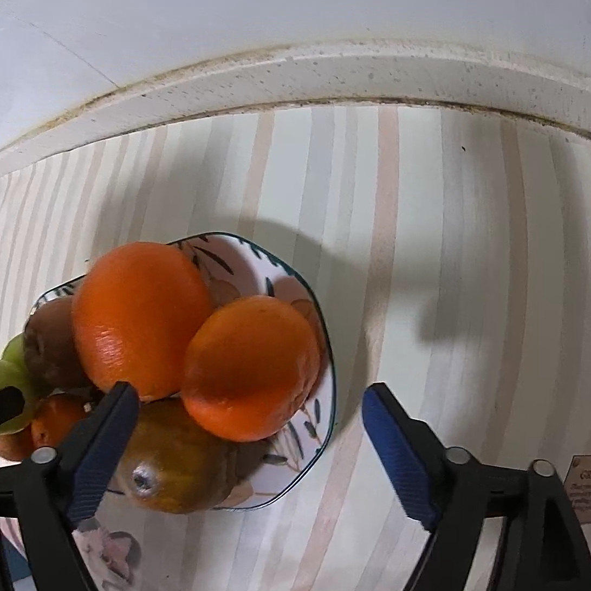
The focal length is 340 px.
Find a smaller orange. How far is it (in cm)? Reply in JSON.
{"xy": [251, 368], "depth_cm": 12.0}
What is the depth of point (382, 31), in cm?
13.3
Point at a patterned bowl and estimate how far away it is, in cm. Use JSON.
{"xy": [324, 362], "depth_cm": 15.2}
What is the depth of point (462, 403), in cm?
14.4
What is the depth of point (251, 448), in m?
0.175
